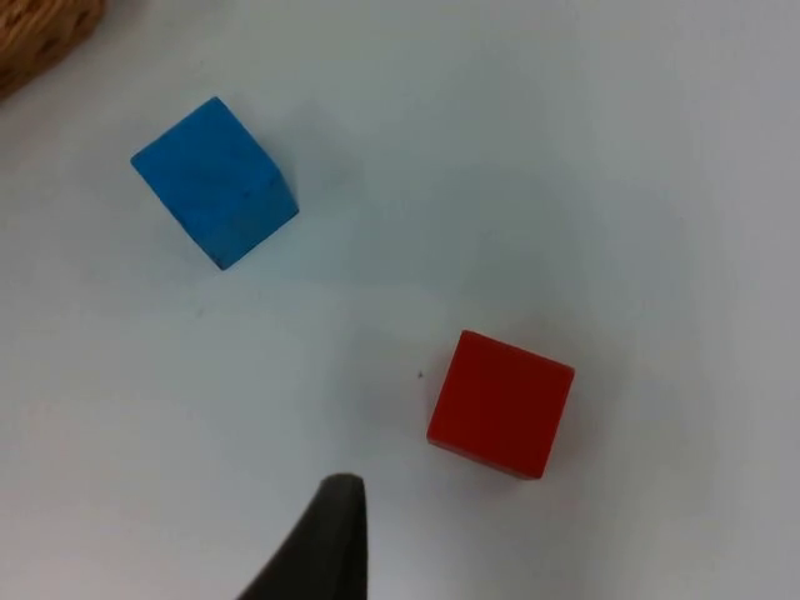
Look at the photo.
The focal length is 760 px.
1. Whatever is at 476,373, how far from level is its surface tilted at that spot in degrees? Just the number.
1
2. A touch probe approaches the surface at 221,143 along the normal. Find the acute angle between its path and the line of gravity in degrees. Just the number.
1
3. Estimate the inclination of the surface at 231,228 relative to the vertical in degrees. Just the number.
0
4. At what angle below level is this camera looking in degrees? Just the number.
75
